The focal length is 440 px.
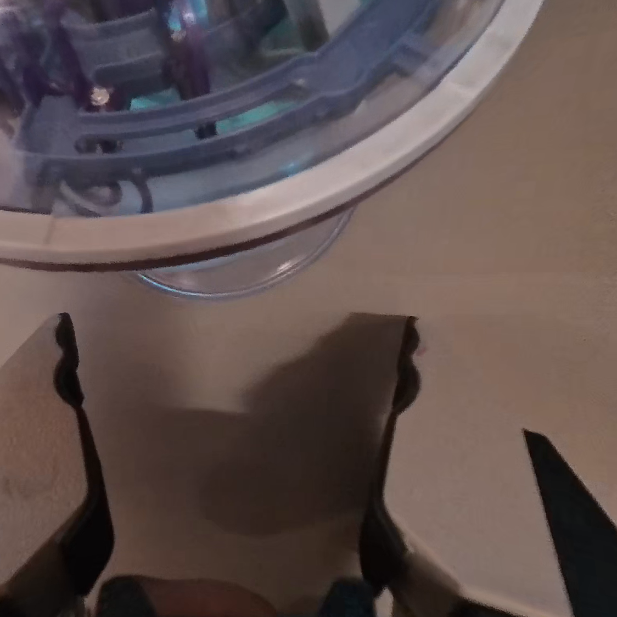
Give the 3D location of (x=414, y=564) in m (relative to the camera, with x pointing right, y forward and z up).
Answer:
(0.015, 0.065, -0.038)

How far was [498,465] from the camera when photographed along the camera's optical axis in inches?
3.24

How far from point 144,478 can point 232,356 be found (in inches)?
2.05

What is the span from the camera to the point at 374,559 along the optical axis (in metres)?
0.073

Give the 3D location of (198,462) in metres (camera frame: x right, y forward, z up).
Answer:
(-0.038, 0.142, -0.053)

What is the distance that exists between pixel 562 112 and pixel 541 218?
0.148ft

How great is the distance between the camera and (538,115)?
18.7 cm

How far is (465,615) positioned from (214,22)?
90 mm

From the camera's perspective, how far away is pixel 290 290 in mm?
164

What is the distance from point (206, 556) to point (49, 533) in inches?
3.40

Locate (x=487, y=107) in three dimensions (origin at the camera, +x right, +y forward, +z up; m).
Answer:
(0.064, 0.190, 0.074)

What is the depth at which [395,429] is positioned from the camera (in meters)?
0.088

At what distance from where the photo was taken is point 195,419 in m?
0.147

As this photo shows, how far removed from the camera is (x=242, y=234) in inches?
2.83

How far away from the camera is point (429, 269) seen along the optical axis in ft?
0.544

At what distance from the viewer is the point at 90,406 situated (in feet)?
0.489
